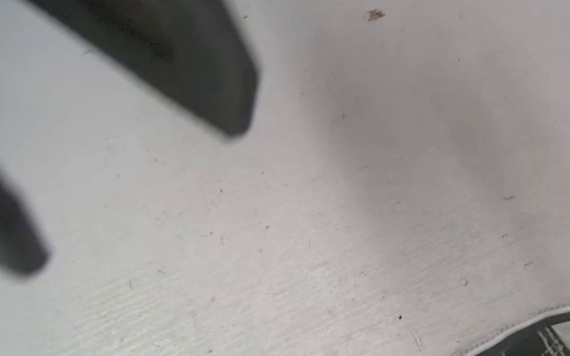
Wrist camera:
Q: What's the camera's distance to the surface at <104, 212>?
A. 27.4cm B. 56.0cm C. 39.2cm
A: A
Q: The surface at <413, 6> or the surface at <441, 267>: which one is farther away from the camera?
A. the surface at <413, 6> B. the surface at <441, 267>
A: A
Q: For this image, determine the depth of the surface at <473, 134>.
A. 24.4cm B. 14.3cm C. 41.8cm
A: A
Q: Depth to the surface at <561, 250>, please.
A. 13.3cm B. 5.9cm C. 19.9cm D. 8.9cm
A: C
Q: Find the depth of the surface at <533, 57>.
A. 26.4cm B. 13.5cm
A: A
